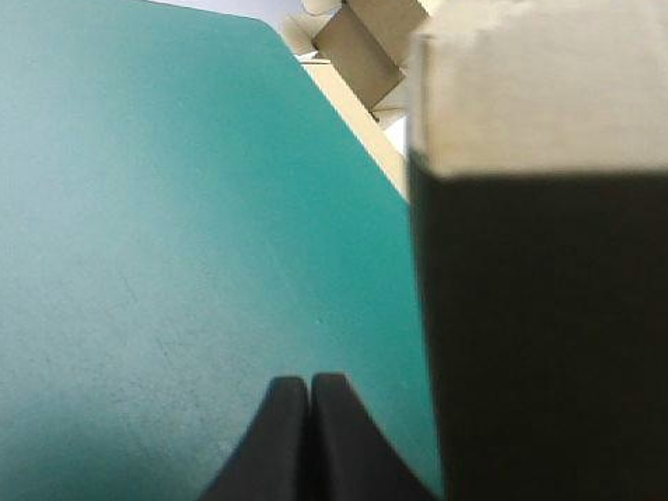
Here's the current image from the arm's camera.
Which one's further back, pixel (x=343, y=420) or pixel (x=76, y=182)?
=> pixel (x=76, y=182)
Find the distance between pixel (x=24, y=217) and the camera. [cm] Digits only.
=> 43.6
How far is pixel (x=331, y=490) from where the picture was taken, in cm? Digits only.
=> 8.5
